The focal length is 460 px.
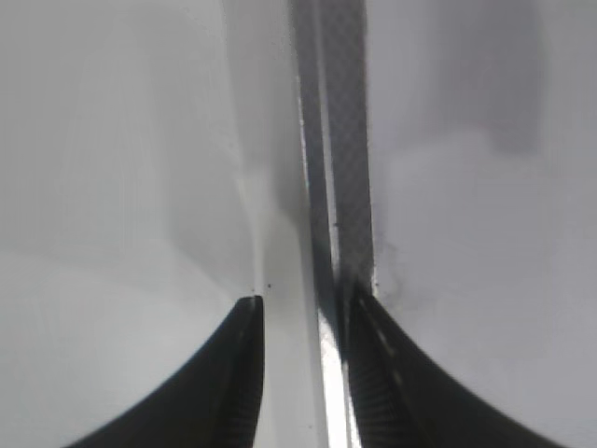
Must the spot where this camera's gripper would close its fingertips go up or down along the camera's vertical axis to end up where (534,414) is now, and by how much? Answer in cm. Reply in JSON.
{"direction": "down", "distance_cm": 2.4}

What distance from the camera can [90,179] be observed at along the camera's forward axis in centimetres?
11.6

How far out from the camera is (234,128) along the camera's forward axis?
112 mm

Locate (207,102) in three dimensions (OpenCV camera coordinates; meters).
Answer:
(-0.022, -0.026, 0.110)

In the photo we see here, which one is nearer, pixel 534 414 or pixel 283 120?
pixel 283 120

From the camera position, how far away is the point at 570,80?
108mm

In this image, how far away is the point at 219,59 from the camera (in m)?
0.11

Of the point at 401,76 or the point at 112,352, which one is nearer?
the point at 401,76

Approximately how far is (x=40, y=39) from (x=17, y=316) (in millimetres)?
73

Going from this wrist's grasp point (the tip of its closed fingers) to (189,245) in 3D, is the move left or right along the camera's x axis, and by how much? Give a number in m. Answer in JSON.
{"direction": "left", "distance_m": 0.031}

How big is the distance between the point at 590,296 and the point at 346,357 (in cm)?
6.7

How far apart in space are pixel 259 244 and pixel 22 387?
81mm

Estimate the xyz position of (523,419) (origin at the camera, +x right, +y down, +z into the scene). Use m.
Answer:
(0.065, 0.061, 0.134)

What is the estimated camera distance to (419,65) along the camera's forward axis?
10.7 centimetres

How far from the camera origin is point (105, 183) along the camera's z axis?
0.12 metres

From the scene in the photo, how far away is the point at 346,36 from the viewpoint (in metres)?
0.10

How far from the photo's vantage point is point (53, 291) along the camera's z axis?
12.4 cm

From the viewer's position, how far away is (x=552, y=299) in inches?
4.85

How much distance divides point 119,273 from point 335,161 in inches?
2.52

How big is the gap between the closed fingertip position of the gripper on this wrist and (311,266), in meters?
0.02

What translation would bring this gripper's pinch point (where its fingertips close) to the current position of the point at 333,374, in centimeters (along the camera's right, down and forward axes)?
(0.7, 1.1, 1.0)

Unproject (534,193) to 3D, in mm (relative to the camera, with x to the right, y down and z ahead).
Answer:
(59, -4, 115)

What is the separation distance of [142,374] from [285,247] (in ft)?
0.18

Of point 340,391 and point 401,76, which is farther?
point 340,391

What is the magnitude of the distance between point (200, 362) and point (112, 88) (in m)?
0.07
